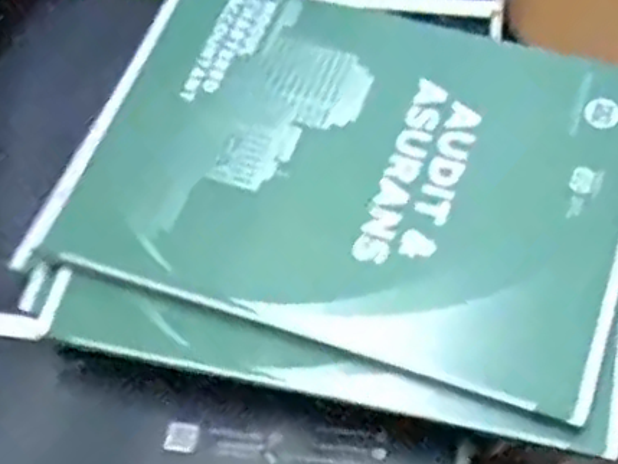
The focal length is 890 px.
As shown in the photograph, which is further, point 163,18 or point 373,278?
point 163,18

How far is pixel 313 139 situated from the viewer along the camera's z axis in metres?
0.53

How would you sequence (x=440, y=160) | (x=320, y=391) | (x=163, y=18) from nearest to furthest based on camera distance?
(x=320, y=391)
(x=440, y=160)
(x=163, y=18)

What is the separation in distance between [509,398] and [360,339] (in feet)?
0.27

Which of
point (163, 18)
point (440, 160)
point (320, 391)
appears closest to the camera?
point (320, 391)

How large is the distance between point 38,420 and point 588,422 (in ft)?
1.00

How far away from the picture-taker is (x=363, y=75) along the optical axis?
54.1 centimetres

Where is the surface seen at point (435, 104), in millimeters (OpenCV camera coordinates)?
(74, -74, 526)

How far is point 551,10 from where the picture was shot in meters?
1.39

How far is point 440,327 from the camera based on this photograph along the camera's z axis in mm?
466

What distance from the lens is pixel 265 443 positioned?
50.2cm

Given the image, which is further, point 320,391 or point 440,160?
point 440,160

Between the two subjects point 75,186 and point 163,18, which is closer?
point 75,186

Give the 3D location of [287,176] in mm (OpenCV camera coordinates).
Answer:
(-12, -31, 513)

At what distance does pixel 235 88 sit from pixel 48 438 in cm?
23.2

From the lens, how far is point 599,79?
1.684 ft

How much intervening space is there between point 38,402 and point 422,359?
0.744 feet

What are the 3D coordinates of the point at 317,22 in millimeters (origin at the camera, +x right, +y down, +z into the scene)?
(6, -131, 569)

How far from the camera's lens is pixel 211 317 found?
48.3 cm

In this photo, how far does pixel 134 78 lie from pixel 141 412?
8.10 inches

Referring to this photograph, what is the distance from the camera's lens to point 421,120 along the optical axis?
522 millimetres

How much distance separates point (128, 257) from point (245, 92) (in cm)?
12.5

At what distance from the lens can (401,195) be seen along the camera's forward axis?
1.648 ft
